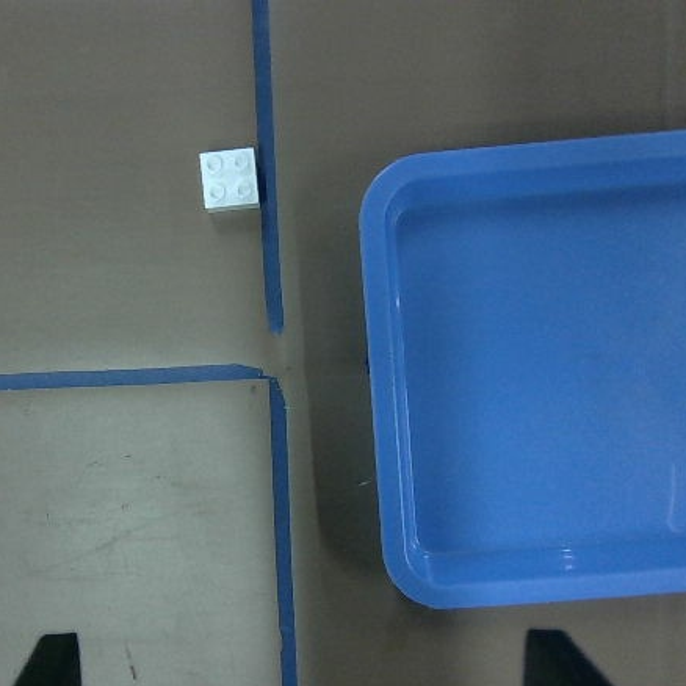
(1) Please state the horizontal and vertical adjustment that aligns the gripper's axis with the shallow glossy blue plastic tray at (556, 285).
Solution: Right 0.174m; up 0.084m
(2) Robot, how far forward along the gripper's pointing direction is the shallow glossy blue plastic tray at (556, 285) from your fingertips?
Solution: About 0.288m
